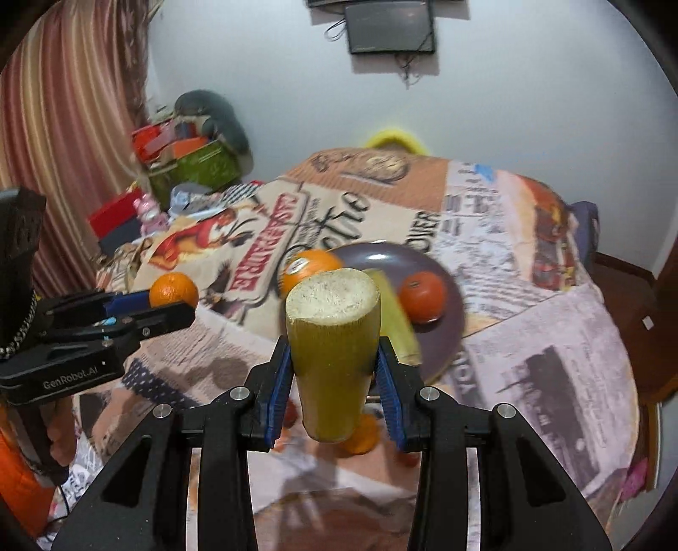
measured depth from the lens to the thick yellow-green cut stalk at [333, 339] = 8 cm.
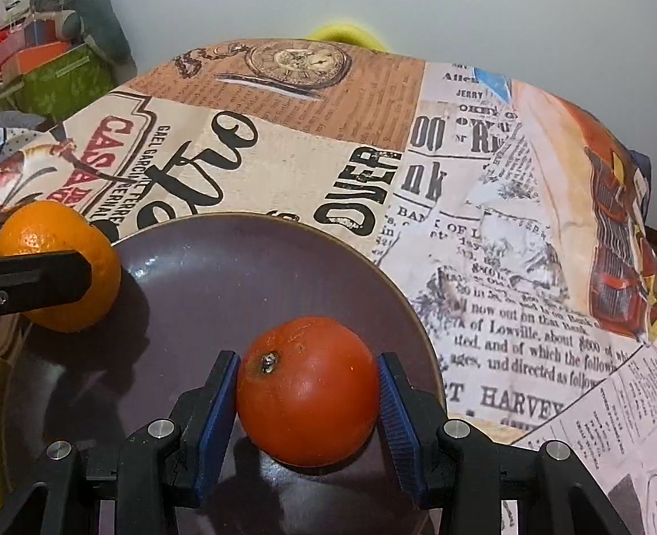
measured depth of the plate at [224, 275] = 16 cm.
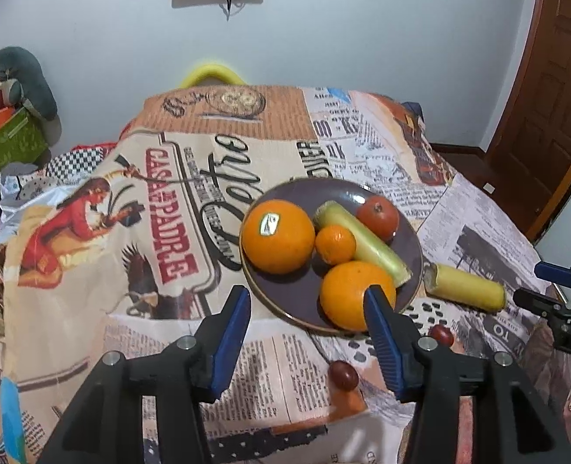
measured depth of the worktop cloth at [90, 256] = 23 cm.
